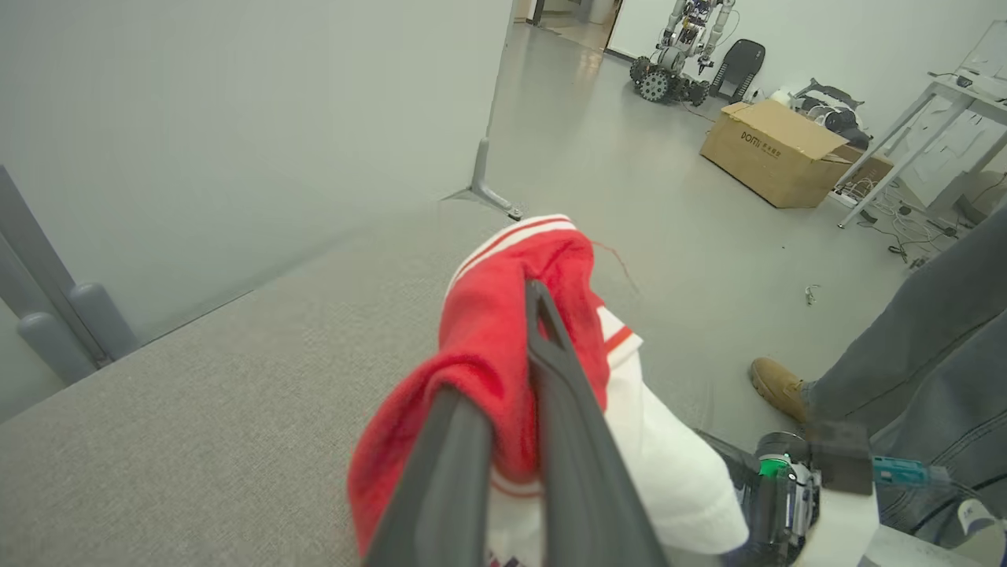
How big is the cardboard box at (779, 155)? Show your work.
Physical size ≈ 68.7 cm
Edges: (716, 119), (834, 187)
Size in the image = sqrt((834 - 716)^2 + (187 - 119)^2) = 136 px
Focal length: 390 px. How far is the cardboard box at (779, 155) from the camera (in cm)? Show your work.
Depth = focal length * physical size / size in the image = 390 * 68.7 / 136 = 197.0 cm
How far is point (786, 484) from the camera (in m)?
0.238
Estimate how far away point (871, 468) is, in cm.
21.9
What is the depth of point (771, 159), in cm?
189.2
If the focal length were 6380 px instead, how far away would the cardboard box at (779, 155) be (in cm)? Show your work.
Depth = focal length * physical size / size in the image = 6380 * 68.7 / 136 = 3222.8 cm
